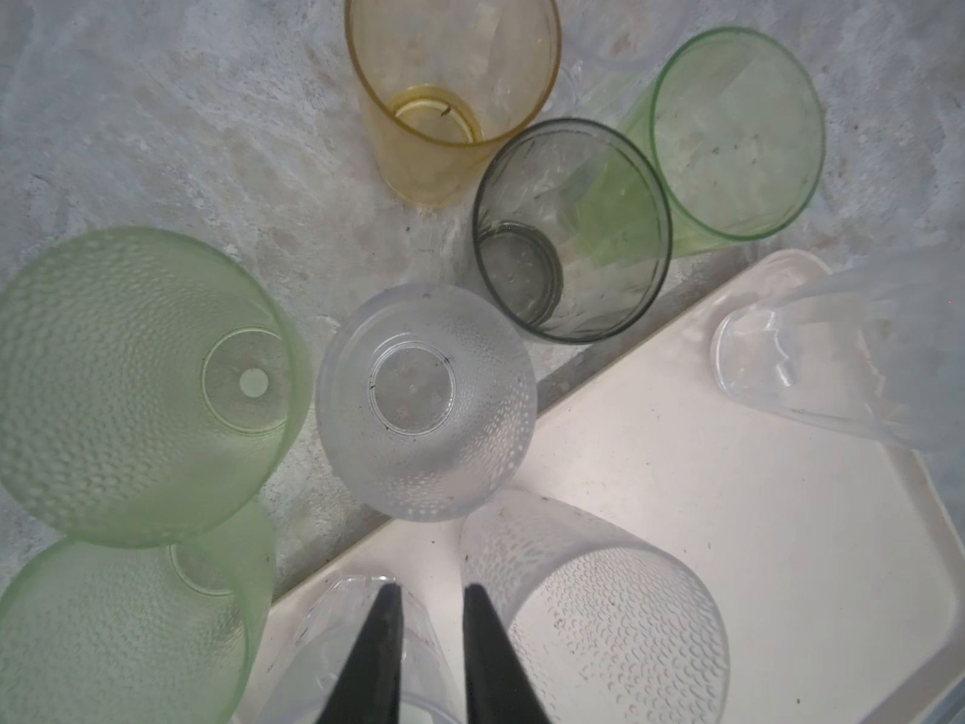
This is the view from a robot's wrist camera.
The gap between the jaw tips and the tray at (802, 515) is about 267 millimetres.
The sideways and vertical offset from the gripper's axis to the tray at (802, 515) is 221 millimetres to the right and 93 millimetres down.
